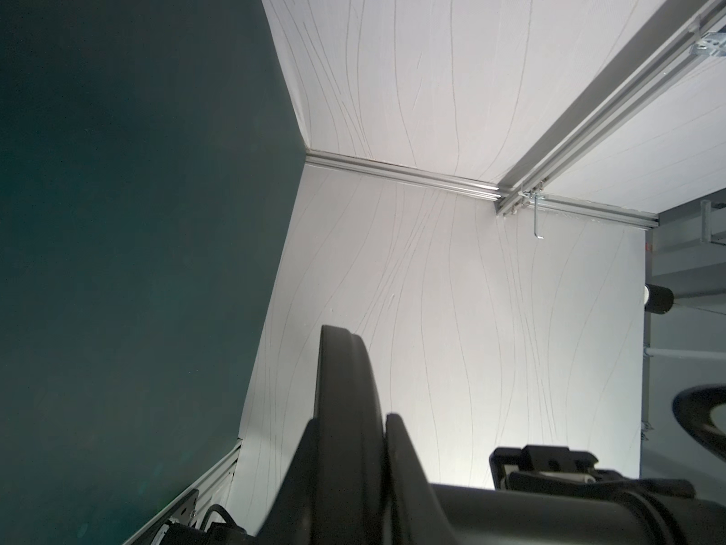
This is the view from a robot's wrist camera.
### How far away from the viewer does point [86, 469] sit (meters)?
about 0.29m

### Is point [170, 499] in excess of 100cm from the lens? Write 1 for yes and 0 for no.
0

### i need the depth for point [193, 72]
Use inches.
about 13in

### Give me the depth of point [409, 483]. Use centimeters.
about 7cm

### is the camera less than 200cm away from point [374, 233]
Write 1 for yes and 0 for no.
1

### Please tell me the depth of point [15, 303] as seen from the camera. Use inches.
about 8in

